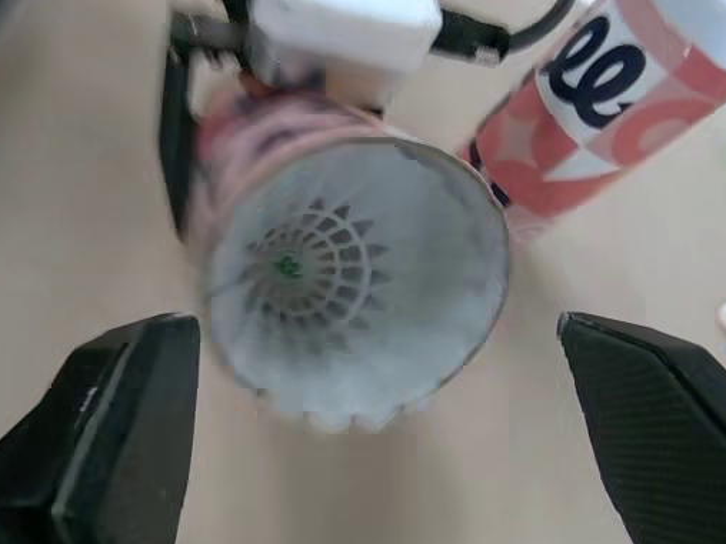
Between the spot at pixel <460, 243> and the spot at pixel <598, 170>, which is nearer the lens? Answer: The closer one is the spot at pixel <460, 243>.
which is deeper the spot at pixel <369, 373> or the spot at pixel <206, 266> Answer: I'd go with the spot at pixel <369, 373>.
What depth does the camera see the spot at pixel <612, 384> at? Answer: It's 8.8 centimeters away.
Roughly how far is the spot at pixel <460, 243> from the spot at pixel <206, 266> in the actual scene? Answer: About 6.0 centimeters, straight-line.
How far from the camera would you say the spot at pixel <605, 337> is? Answer: Roughly 9.0 centimeters.
Estimate the distance that separates the spot at pixel <612, 384> and the spot at pixel <598, 170>. Answer: My estimate is 18.2 centimeters.
